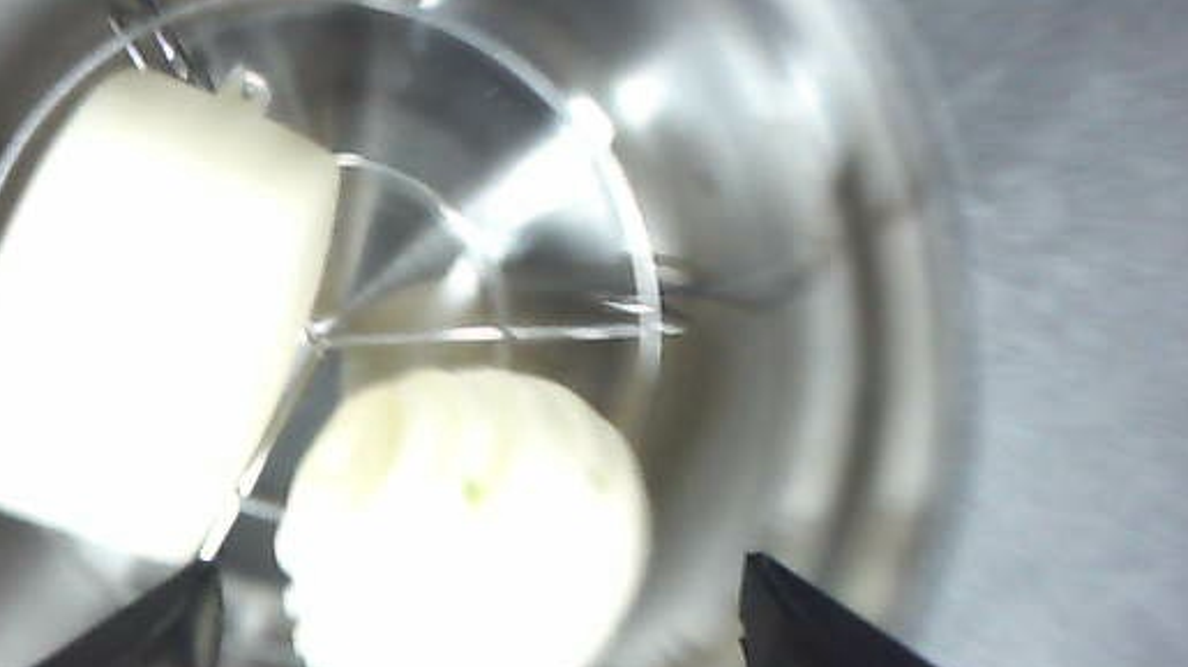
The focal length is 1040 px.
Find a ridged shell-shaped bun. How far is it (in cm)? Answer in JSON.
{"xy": [467, 550], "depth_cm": 13.7}
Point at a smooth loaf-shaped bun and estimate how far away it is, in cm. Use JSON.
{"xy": [139, 347], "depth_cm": 13.2}
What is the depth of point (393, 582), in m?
0.138
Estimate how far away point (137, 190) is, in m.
0.130
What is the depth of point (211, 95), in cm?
14.4
